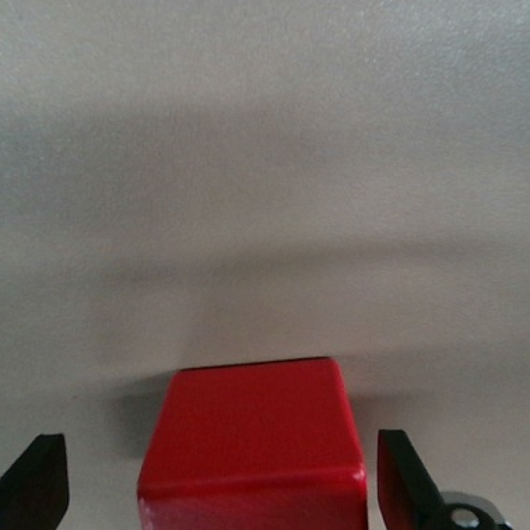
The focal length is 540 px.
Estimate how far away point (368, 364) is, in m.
0.15
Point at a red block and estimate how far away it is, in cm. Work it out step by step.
Position in the image: (252, 477)
Edge pixels: (144, 463), (362, 463)
Size in pixels = 362 - 144 = 218 px
True size ≈ 4.7 cm
Depth = focal length × true size / size in pixels = 540 × 4.7 / 218 = 11.6 cm
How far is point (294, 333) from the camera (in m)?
0.15
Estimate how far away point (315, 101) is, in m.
0.13
